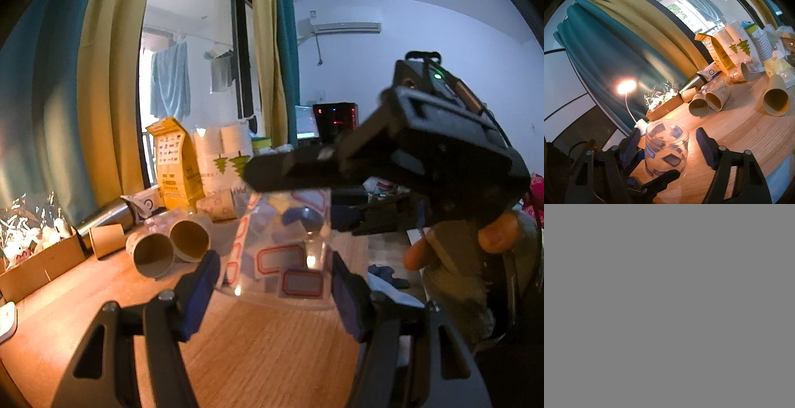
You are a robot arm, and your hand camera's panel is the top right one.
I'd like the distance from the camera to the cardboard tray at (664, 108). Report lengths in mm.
I'd say 591 mm.
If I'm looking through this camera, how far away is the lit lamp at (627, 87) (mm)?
Roughly 520 mm from the viewpoint.
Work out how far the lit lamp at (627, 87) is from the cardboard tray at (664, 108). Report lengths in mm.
The distance is about 256 mm.
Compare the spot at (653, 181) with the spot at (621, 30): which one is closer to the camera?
the spot at (653, 181)
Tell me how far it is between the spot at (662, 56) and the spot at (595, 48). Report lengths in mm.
That's roughly 541 mm.
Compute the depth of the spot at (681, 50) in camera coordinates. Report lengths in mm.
I'd say 495 mm.
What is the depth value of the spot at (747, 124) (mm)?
I'd estimate 171 mm.
